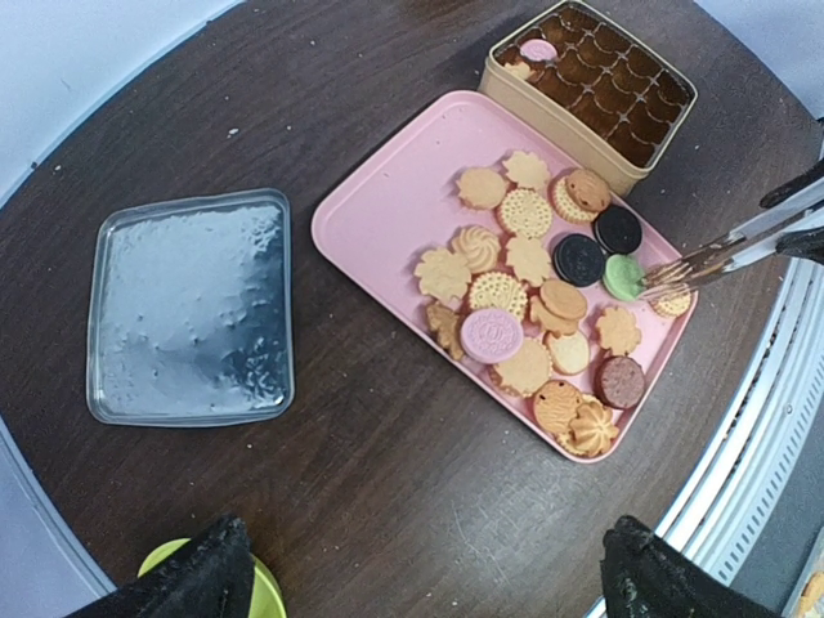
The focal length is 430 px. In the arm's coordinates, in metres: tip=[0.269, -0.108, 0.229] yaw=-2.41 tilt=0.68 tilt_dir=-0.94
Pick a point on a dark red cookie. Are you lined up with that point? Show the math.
Dark red cookie: at (619, 379)
Going straight down, the gripper lands at: (403, 469)
Error right in the picture ≈ 0.171 m
Error up in the picture ≈ 0.066 m
Picture right, in the arm's axes = (cos(yaw), sin(yaw)) = (cos(-2.41), sin(-2.41)) = (-0.744, -0.668)
Picture up, in the arm's axes = (-sin(yaw), cos(yaw)) = (0.668, -0.744)
Move = error right · picture right + error up · picture up = 0.171 · (-0.744, -0.668) + 0.066 · (0.668, -0.744) = (-0.083, -0.163) m
Goal = tip + move = (0.269, -0.108) + (-0.083, -0.163) = (0.186, -0.271) m
Distance to move = √((-0.083)² + (-0.163)²) = 0.183 m
Lined up (within 0.02 m)? 0.183 ≥ 0.02, so no
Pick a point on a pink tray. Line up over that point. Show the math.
Pink tray: at (395, 209)
Going straight down, the gripper lands at: (403, 469)
Error right in the picture ≈ -0.009 m
Error up in the picture ≈ 0.207 m
Picture right, in the arm's axes = (cos(yaw), sin(yaw)) = (cos(-2.41), sin(-2.41)) = (-0.744, -0.668)
Picture up, in the arm's axes = (-sin(yaw), cos(yaw)) = (0.668, -0.744)
Move = error right · picture right + error up · picture up = -0.009 · (-0.744, -0.668) + 0.207 · (0.668, -0.744) = (0.145, -0.148) m
Goal = tip + move = (0.269, -0.108) + (0.145, -0.148) = (0.414, -0.256) m
Distance to move = √(0.145² + (-0.148)²) = 0.207 m
Lined up before the move (within 0.02 m)? 0.207 ≥ 0.02, so no
